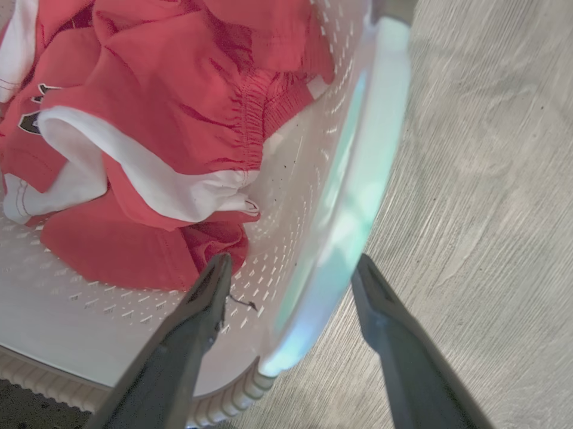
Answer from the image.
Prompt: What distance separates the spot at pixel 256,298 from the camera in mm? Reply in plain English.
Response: The camera is separated from the spot at pixel 256,298 by 185 mm.

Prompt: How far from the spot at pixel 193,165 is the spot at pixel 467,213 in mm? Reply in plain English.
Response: The vector from the spot at pixel 467,213 to the spot at pixel 193,165 has a length of 202 mm.

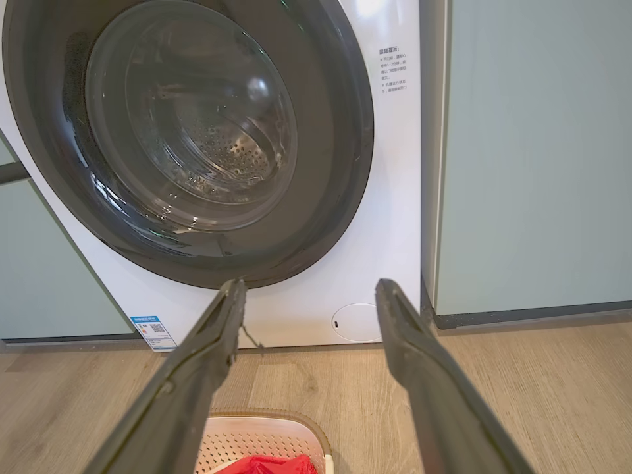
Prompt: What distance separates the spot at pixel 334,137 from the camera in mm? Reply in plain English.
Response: The camera is separated from the spot at pixel 334,137 by 400 mm.

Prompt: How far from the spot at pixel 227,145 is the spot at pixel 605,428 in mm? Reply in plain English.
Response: The vector from the spot at pixel 605,428 to the spot at pixel 227,145 has a length of 713 mm.

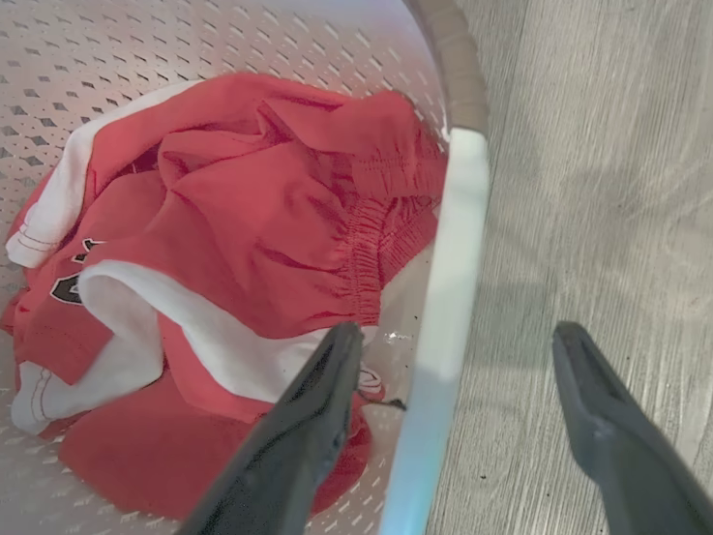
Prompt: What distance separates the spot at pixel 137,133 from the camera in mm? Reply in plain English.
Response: The camera is separated from the spot at pixel 137,133 by 241 mm.

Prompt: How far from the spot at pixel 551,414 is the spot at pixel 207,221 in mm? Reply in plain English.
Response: The vector from the spot at pixel 207,221 to the spot at pixel 551,414 has a length of 198 mm.

